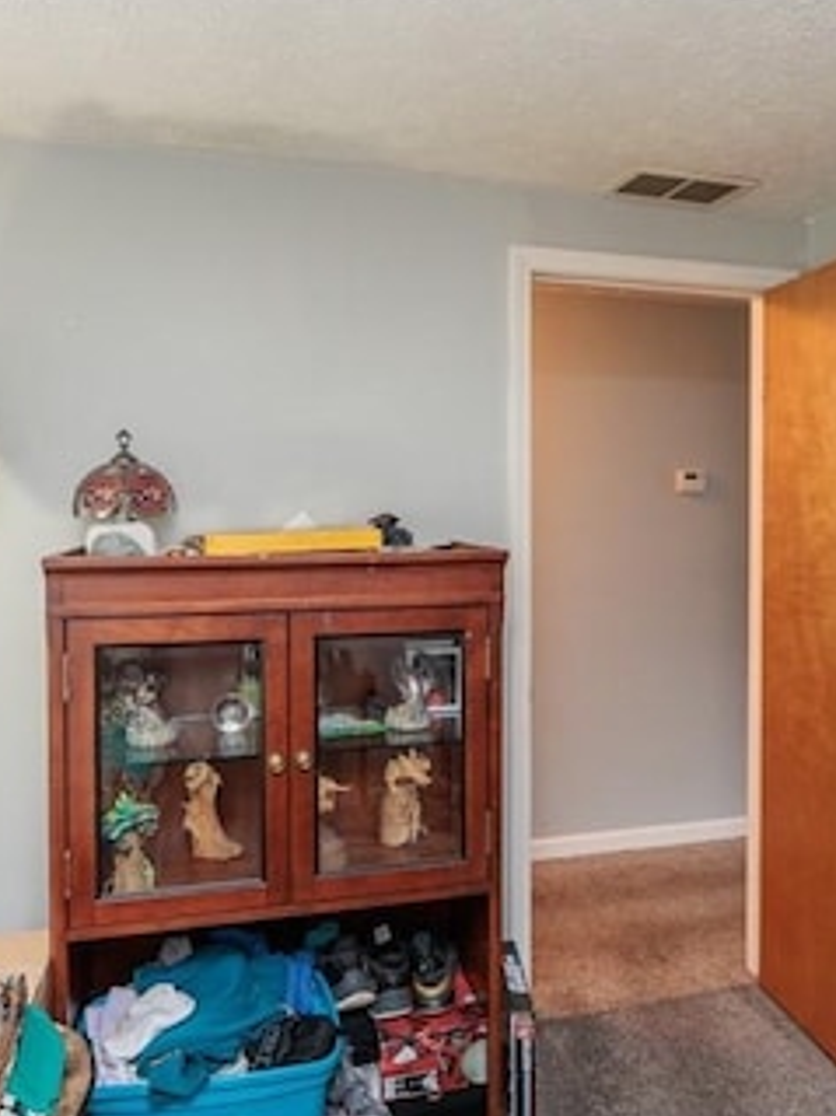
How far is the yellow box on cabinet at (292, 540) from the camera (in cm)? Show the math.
Endpoints: (200, 545), (383, 537)
Actual span: about 38.2 cm
Apparent span = sqrt((383 - 200)^2 + (545 - 537)^2) = 183 px
Focal length: about 940 px
Depth = focal length * actual span / apparent span = 940 * 38.2 / 183 = 196.2 cm
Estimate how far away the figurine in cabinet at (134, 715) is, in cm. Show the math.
Endpoints: (132, 655), (132, 760)
Actual span: about 21.3 cm
Apparent span = 760 - 655 = 105 px
Depth = focal length * actual span / apparent span = 940 * 21.3 / 105 = 190.7 cm
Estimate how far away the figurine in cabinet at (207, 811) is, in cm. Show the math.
Endpoints: (189, 763), (221, 862)
Actual span: about 21.7 cm
Apparent span = sqrt((221 - 189)^2 + (862 - 763)^2) = 104 px
Depth = focal length * actual span / apparent span = 940 * 21.7 / 104 = 196.1 cm
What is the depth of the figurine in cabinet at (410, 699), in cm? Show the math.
Endpoints: (408, 656), (412, 740)
Actual span: about 18.6 cm
Apparent span = sqrt((412 - 408)^2 + (740 - 656)^2) = 84 px
Depth = focal length * actual span / apparent span = 940 * 18.6 / 84 = 208.1 cm
